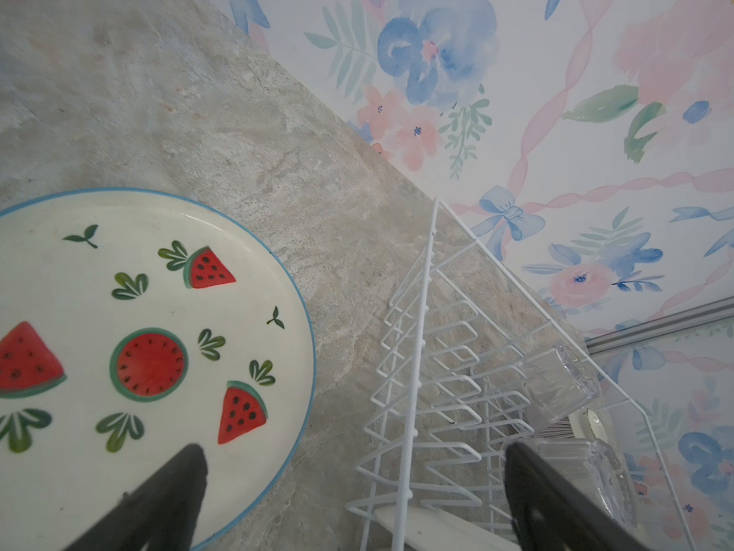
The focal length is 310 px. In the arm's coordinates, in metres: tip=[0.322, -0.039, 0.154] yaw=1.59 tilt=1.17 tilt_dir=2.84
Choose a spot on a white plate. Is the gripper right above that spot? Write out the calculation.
White plate: at (13, 494)
Where the gripper would land: (213, 485)
Error right in the picture ≈ -0.087 m
Error up in the picture ≈ -0.006 m
Picture right, in the arm's axes = (cos(yaw), sin(yaw)) = (cos(1.59), sin(1.59)) = (-0.019, 1.000)
Picture up, in the arm's axes = (-sin(yaw), cos(yaw)) = (-1.000, -0.019)
Move = error right · picture right + error up · picture up = -0.087 · (-0.019, 1.000) + (-0.006) · (-1.000, -0.019) = (0.008, -0.087) m
New position = tip + move = (0.322, -0.039) + (0.008, -0.087) = (0.330, -0.126) m
Length of the move = √(0.008² + (-0.087)²) = 0.087 m
Lined up (within 0.02 m)? 0.087 ≥ 0.02, so no
